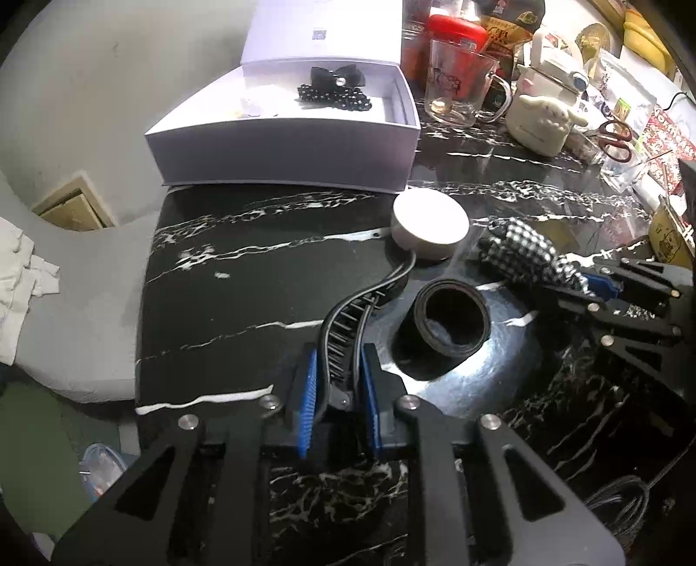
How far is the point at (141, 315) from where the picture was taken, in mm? approx. 142mm
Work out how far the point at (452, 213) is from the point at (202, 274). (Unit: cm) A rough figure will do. approx. 17cm
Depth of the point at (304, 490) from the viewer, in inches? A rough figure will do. approx. 4in
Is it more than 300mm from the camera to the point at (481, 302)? nope
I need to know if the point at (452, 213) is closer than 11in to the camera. yep
